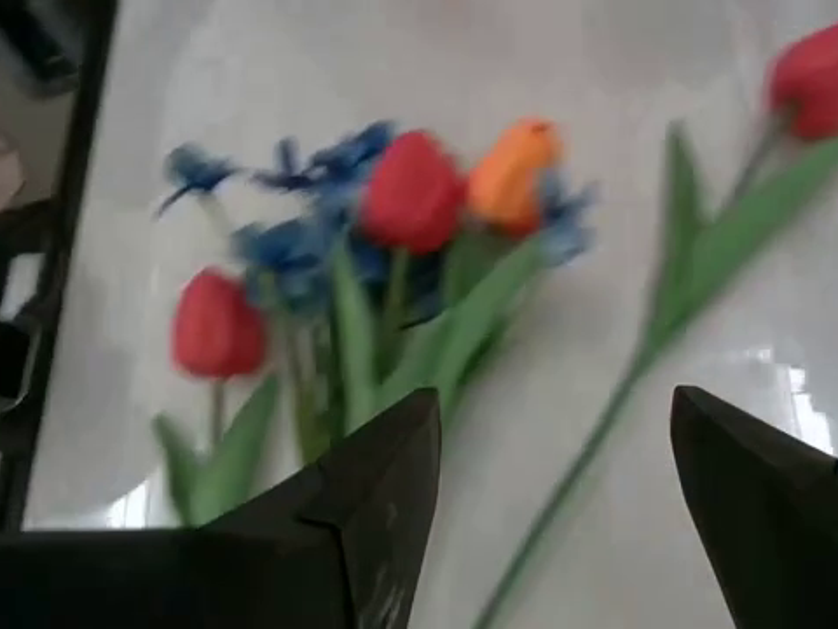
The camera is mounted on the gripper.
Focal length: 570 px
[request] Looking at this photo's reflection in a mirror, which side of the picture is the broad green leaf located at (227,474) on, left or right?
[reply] right
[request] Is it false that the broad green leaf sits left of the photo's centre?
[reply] no
